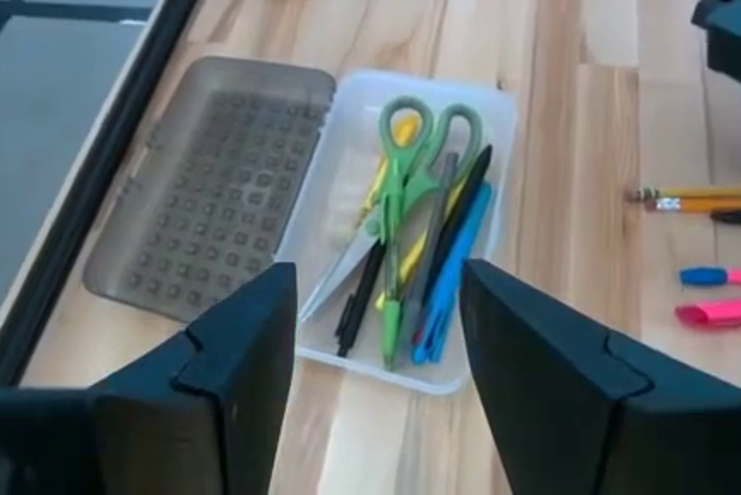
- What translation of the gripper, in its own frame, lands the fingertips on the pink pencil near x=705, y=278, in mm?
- Right: 222 millimeters / down: 111 millimeters / forward: 206 millimeters
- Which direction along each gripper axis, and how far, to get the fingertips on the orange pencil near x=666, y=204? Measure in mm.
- Right: 217 millimeters / down: 80 millimeters / forward: 252 millimeters
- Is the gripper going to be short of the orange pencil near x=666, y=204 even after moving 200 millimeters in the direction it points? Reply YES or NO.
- YES
